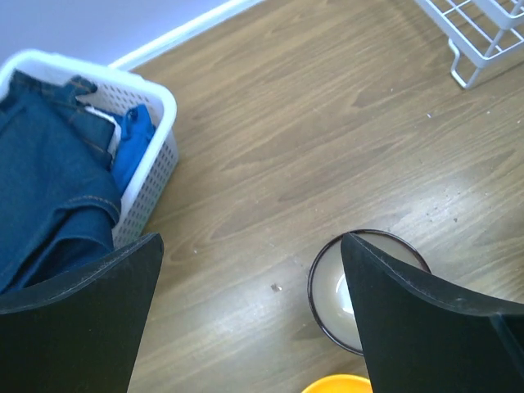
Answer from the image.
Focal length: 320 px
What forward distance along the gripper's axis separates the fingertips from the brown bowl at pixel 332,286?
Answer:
I'd say 72 mm.
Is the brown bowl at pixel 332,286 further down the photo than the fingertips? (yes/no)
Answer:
Yes.
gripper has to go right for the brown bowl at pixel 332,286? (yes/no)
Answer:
Yes
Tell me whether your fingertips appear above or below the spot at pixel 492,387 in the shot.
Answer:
In the shot, the fingertips are above the spot at pixel 492,387.
